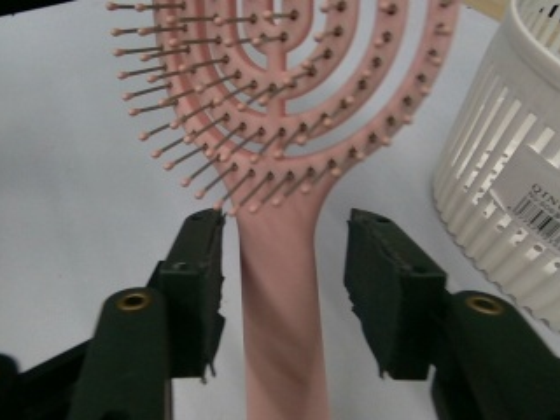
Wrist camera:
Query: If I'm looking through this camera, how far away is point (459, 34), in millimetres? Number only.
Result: 344
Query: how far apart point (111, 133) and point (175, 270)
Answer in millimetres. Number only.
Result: 209
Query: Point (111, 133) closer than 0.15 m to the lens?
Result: No
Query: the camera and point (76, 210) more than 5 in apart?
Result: Yes
